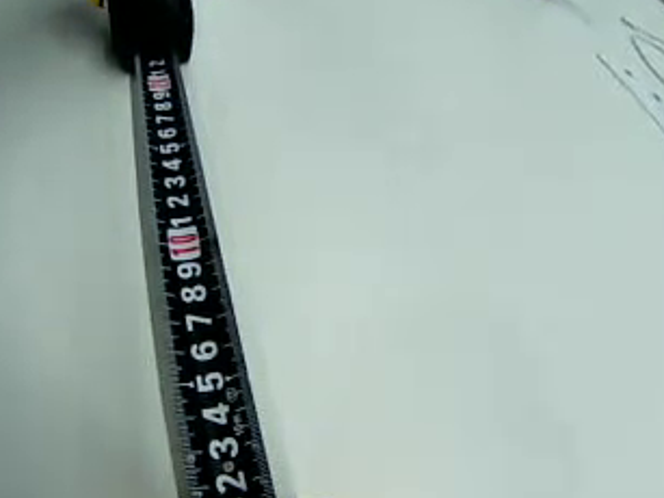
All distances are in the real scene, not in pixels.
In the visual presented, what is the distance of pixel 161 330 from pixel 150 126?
0.301 ft

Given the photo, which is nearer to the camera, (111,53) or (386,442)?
(386,442)

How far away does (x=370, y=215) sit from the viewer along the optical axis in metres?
0.19

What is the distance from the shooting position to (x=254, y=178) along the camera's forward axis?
0.19 meters

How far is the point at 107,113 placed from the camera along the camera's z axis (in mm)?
201

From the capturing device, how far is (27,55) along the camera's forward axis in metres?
0.23

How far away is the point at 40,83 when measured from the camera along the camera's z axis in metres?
0.21

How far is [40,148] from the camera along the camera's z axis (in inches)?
7.21

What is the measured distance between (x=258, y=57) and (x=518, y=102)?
0.517ft

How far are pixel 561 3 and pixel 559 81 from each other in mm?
219

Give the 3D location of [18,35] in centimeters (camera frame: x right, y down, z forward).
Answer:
(-20.8, -16.0, 24.3)

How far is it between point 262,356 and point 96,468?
65mm

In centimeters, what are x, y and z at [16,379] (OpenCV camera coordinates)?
(-10.5, 4.3, 12.4)

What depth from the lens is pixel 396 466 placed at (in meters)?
0.13

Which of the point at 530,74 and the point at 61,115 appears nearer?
the point at 61,115

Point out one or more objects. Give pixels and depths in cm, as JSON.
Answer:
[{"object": "blade", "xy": [193, 308], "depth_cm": 13.6}]

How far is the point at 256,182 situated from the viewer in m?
0.19

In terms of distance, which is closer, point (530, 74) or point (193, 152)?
point (193, 152)
